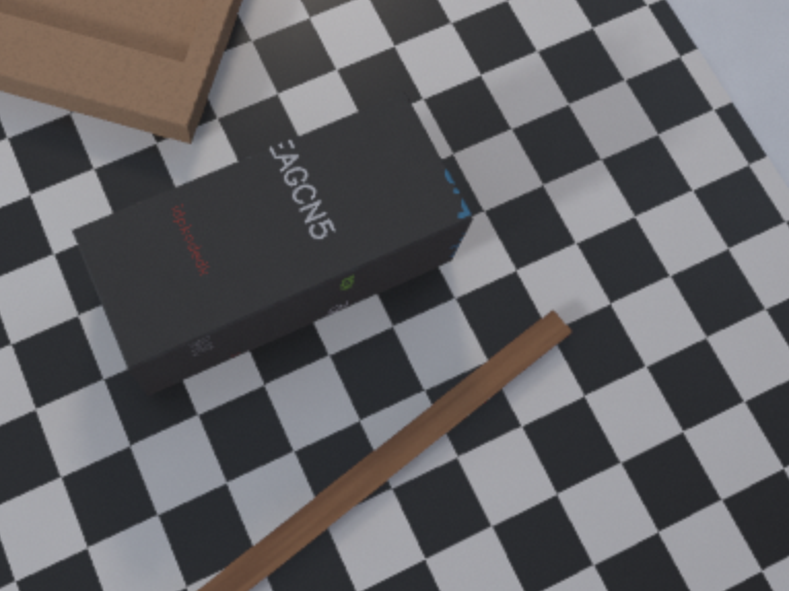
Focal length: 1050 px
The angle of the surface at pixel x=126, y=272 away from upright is 90 deg.
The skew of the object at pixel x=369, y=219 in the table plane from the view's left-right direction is 26 deg.
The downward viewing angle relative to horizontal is 74 deg.
